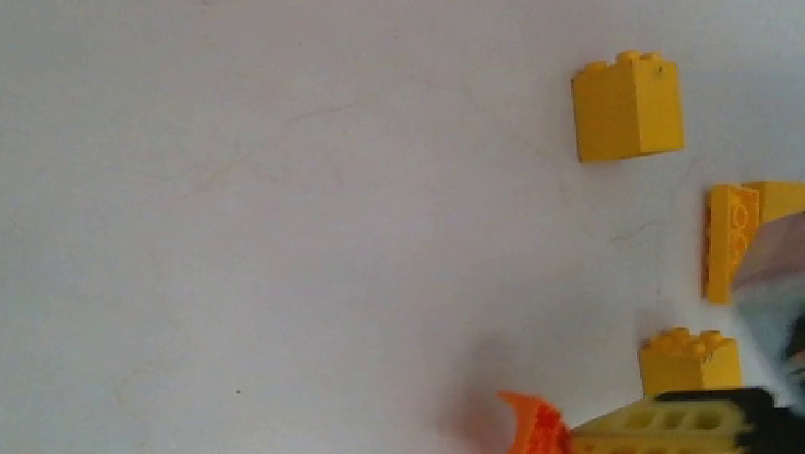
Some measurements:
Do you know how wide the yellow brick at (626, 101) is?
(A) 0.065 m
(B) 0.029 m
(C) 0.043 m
C
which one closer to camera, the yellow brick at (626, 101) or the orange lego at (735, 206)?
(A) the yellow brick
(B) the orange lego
A
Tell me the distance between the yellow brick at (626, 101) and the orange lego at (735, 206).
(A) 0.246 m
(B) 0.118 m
B
